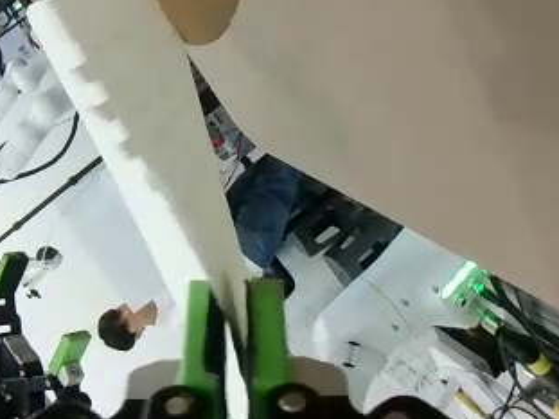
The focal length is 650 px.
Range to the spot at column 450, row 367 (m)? Somewhere near 1.199 m.
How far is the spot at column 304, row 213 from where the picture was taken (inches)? The camera is 146.6 in from the spot at column 304, row 213.
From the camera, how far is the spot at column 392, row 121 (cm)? About 48.3 cm.
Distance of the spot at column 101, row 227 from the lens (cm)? Around 324.9 cm.
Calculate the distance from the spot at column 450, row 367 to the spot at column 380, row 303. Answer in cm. Roughly 43.3 cm.
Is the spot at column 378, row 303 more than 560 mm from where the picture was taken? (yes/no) Yes
